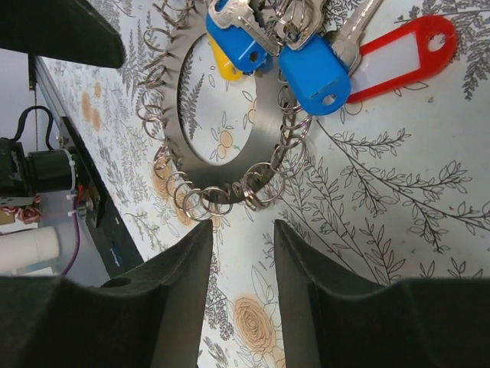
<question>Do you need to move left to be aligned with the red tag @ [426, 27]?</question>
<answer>nope</answer>
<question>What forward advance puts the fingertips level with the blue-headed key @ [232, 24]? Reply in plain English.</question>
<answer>Looking down the gripper's axis, the fingertips are behind the blue-headed key @ [232, 24] by 3.6 inches.</answer>
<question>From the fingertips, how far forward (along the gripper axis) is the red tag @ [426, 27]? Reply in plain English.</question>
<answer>The red tag @ [426, 27] lies ahead of the gripper tips, along the gripper axis, by 1.3 inches.</answer>
